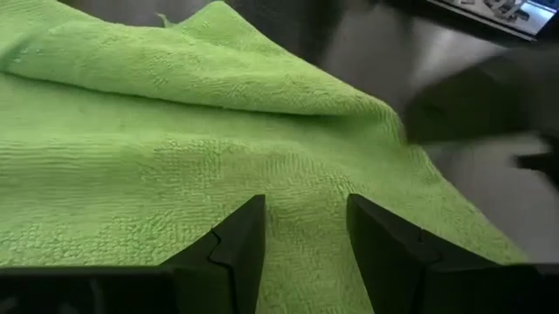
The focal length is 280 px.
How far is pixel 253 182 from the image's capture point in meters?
0.121

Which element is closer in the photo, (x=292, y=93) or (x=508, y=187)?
(x=292, y=93)

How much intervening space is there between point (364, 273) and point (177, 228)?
70mm

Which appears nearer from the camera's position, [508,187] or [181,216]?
[181,216]

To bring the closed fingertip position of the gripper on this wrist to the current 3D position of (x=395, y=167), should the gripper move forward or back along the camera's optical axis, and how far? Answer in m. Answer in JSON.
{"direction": "forward", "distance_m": 0.035}

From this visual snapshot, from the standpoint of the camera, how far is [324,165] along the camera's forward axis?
0.427 ft

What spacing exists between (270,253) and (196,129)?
0.067 metres

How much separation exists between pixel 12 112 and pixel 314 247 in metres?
0.143

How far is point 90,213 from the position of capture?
0.106 metres

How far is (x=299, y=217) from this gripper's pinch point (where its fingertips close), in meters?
0.008

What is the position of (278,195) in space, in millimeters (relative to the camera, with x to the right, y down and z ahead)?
(-2, 15, 119)

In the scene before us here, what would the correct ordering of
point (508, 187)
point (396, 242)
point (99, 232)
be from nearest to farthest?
point (396, 242)
point (99, 232)
point (508, 187)

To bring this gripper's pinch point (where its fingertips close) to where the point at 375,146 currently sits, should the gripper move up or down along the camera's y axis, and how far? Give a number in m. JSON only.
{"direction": "up", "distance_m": 0.026}

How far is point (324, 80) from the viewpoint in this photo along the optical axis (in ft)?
0.471

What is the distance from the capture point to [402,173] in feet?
0.469

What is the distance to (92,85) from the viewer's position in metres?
0.137

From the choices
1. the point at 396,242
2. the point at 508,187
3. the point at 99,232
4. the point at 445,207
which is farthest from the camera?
the point at 508,187

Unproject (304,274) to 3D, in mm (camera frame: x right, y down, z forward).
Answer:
(8, 43, 106)

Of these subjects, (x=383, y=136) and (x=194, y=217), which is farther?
(x=383, y=136)

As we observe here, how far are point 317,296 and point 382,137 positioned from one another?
0.280 ft

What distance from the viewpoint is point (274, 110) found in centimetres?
14.3

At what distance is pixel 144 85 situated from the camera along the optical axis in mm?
137

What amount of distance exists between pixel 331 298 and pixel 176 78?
0.119 metres

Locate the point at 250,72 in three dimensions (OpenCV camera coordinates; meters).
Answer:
(-0.016, -0.044, 0.144)

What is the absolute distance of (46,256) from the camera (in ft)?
0.312

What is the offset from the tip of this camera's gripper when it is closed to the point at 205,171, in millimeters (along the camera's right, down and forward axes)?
(-42, -14, 10)

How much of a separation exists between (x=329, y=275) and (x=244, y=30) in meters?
0.150
